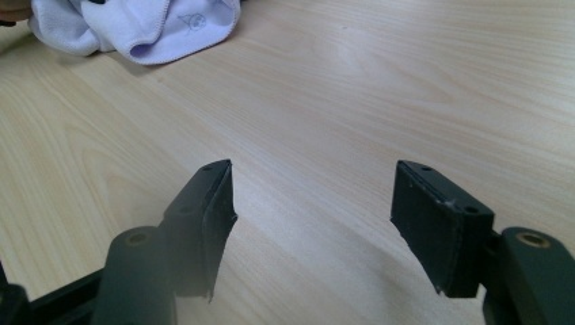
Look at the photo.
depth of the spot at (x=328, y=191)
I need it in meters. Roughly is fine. 0.17 m
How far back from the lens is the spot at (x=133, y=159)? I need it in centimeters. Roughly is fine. 21 cm
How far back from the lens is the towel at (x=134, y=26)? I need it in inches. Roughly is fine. 11 in
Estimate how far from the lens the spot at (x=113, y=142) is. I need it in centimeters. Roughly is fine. 23 cm
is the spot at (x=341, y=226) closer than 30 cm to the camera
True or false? true
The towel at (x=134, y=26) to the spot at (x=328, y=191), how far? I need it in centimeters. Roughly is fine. 26 cm
